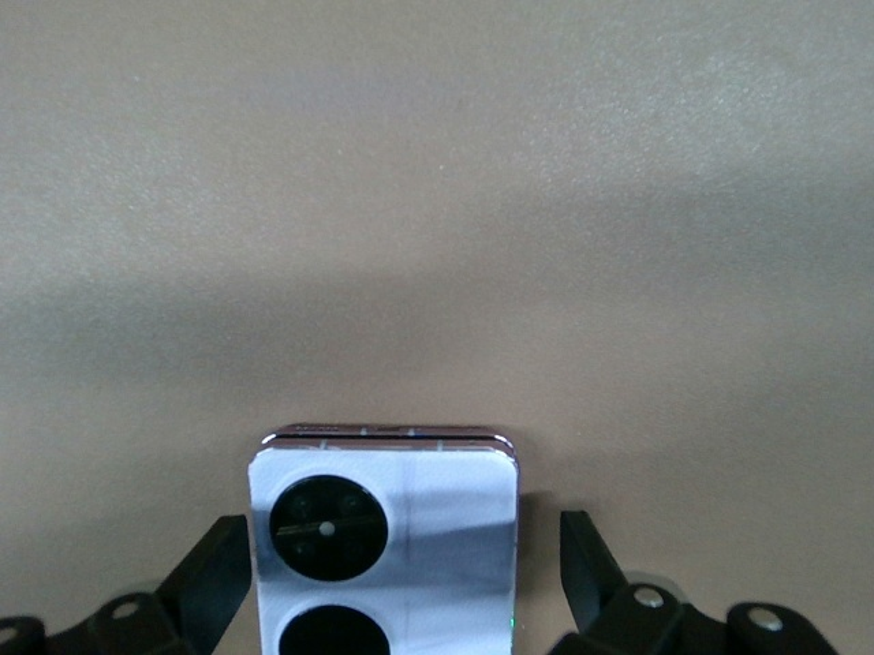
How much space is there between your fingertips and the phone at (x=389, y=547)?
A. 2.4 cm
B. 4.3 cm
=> A.
